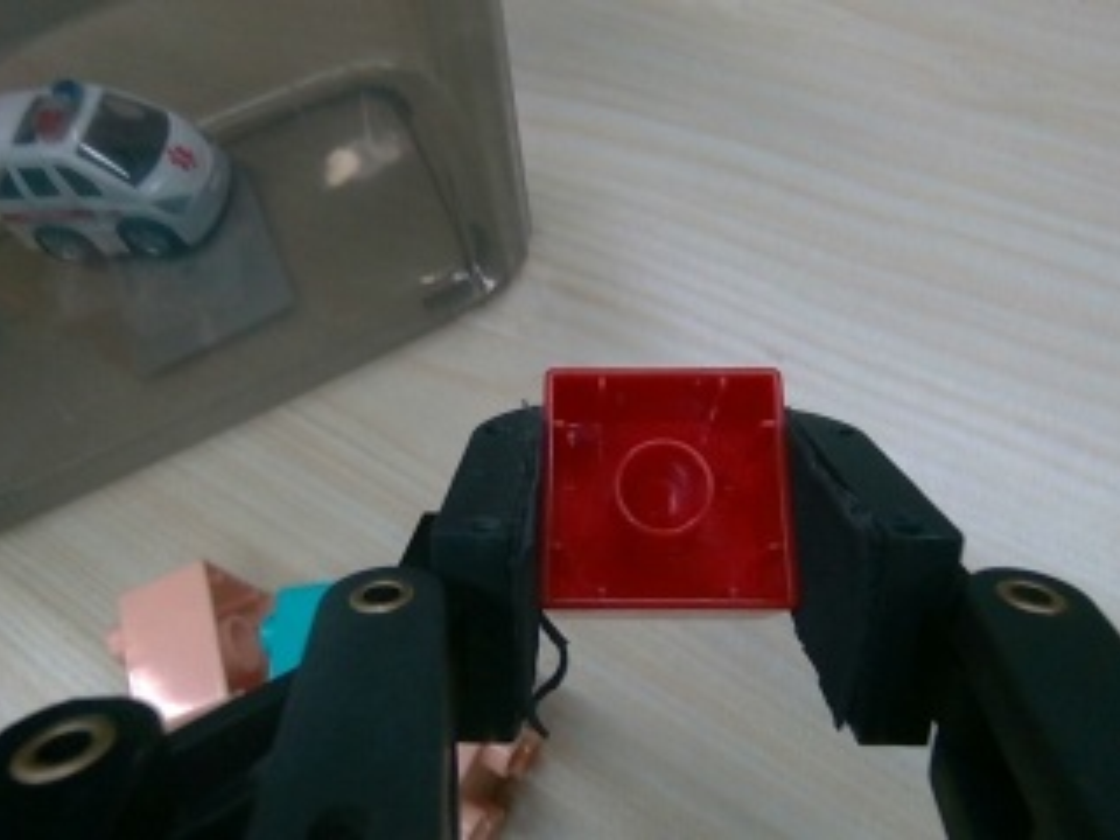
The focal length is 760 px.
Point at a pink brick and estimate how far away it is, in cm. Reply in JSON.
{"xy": [187, 635], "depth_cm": 15.5}
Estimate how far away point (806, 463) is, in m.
0.089
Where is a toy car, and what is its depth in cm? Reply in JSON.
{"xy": [99, 162], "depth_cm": 21.5}
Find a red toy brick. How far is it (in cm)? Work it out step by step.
Position in the image: (663, 484)
Edge pixels: (668, 369), (668, 607)
Apparent span = 607 − 369 = 238 px
Actual span ≈ 3.1 cm
Depth = focal length × actual span ÷ apparent span = 760 × 3.1 ÷ 238 = 9.9 cm
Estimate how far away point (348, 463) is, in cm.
20.4
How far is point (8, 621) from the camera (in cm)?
19.4
